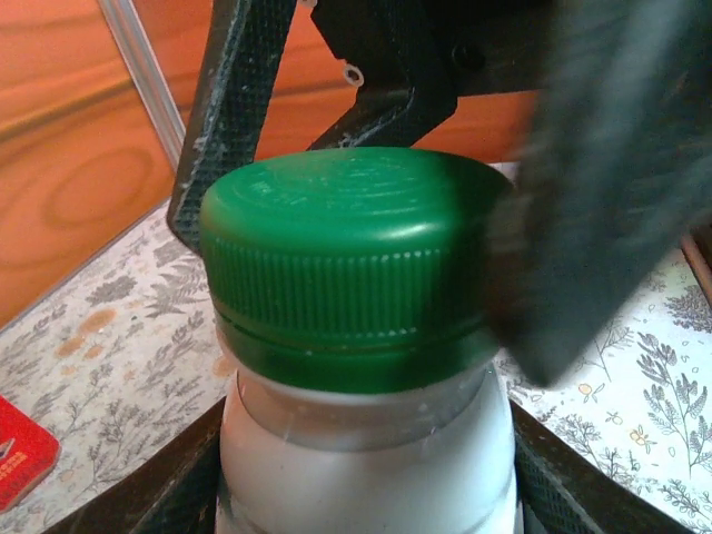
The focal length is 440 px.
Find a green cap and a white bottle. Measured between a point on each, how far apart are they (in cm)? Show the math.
Green cap: pixel (345, 253), depth ~ 3.9 cm
White bottle: pixel (367, 422), depth ~ 4.9 cm
Gap across the image ~ 1.9 cm
Depth gap = 4.9 - 3.9 = 1.0 cm
Distance = sqrt(gap across the image**2 + depth gap**2) = sqrt(1.9**2 + 1.0**2) = 2.1 cm
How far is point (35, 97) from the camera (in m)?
0.58
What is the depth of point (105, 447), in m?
0.34
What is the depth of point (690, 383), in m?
0.28
